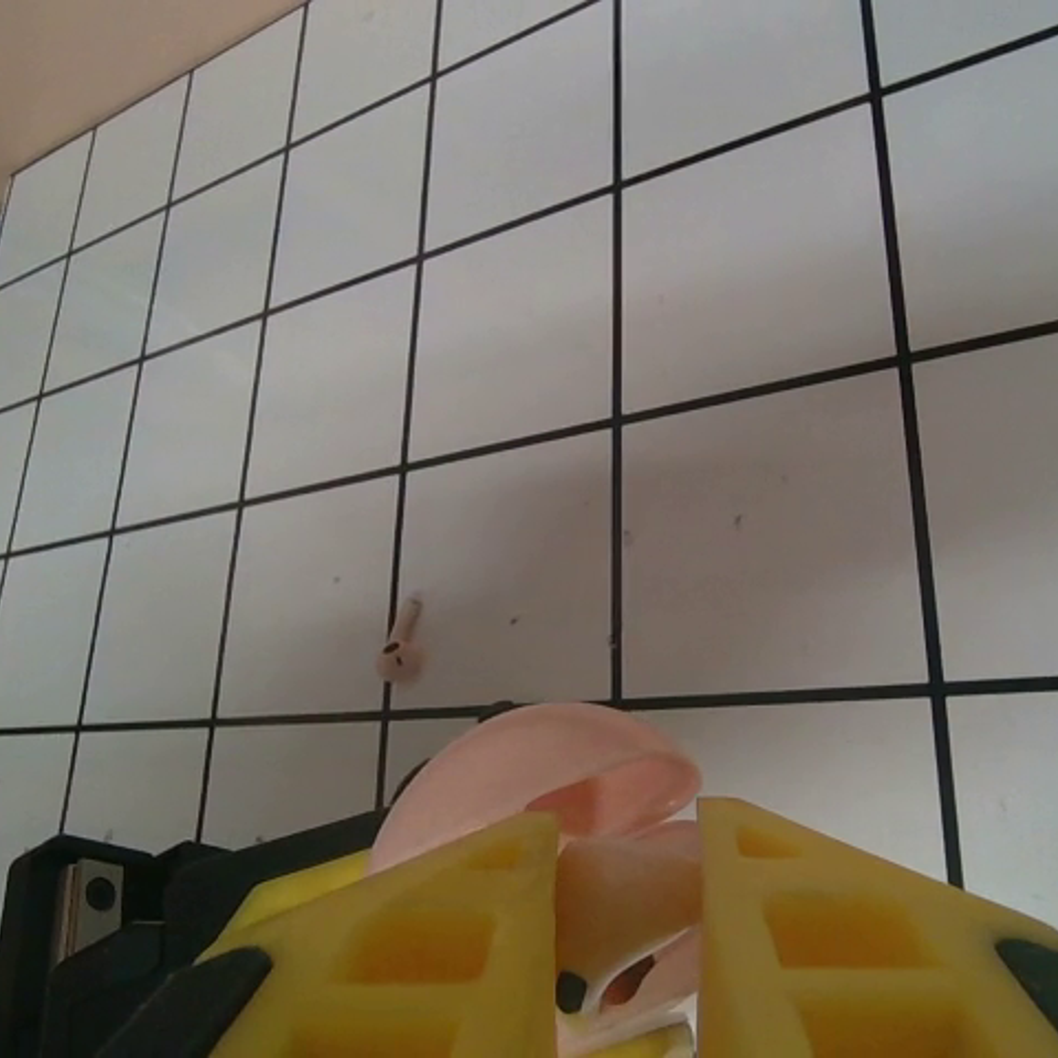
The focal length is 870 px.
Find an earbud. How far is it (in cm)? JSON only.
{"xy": [397, 662], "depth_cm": 32.8}
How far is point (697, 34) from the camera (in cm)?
34.0
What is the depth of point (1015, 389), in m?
0.25
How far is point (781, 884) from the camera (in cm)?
7.2
